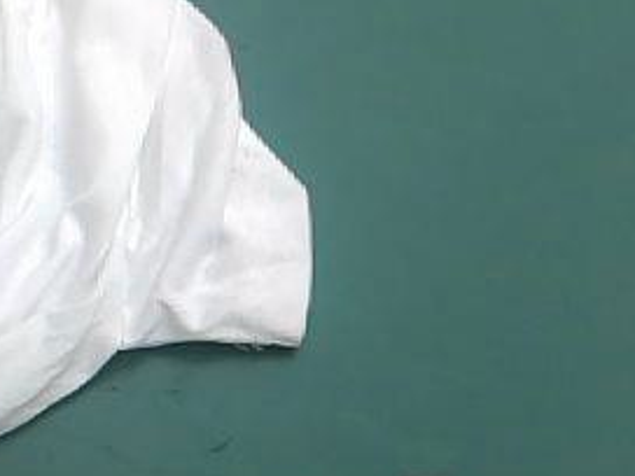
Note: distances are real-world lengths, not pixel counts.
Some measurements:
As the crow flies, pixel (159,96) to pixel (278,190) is 5.5 centimetres.
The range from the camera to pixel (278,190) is 41.0 centimetres.
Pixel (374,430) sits 38.2 centimetres from the camera.
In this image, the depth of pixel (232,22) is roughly 44.4 centimetres.
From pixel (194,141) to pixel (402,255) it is 8.3 centimetres.
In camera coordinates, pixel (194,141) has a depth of 40.5 centimetres.
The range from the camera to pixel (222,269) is 39.0 centimetres.
